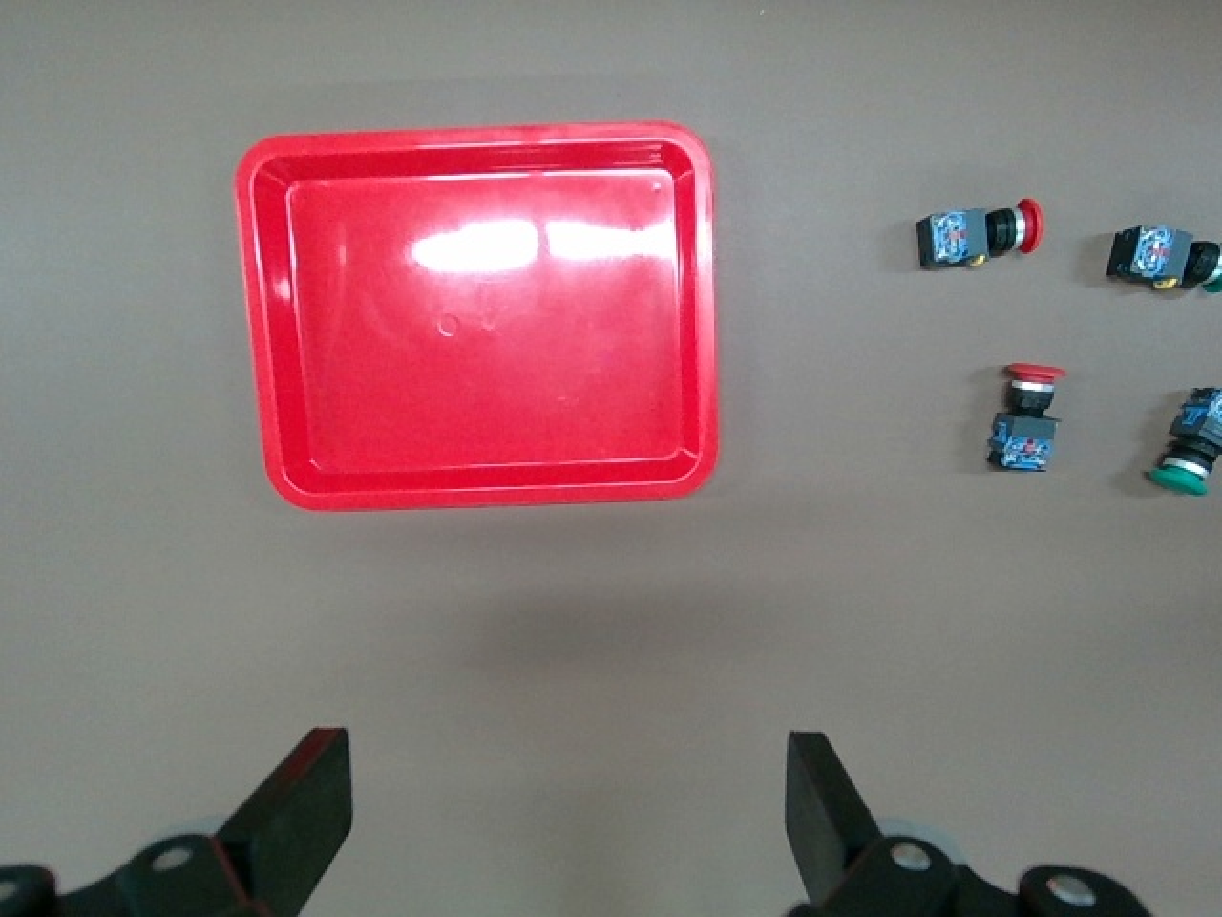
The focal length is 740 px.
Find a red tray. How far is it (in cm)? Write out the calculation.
Location: (480, 140)
Edges: (249, 324), (715, 309)
Size in pixels = sqrt((715 - 249)^2 + (324 - 309)^2) = 466 px
True size ≈ 33.2 cm
Distance from the camera = focal length * true size / size in pixels = 740 * 33.2 / 466 = 52.7 cm
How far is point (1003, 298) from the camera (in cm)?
55.4
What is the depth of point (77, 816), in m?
0.611
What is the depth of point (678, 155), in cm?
51.3
